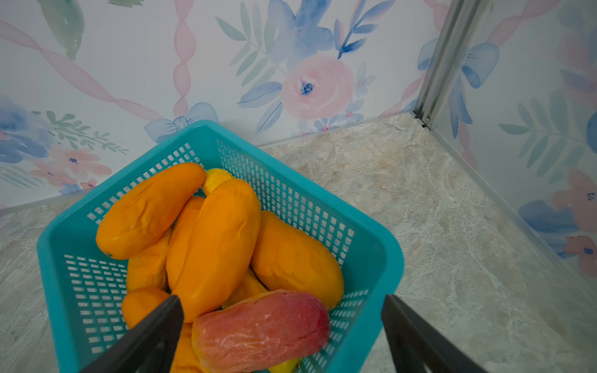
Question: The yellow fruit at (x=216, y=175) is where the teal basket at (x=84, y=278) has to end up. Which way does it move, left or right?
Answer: Right.

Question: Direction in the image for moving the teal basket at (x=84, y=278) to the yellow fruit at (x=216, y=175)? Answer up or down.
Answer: Up.

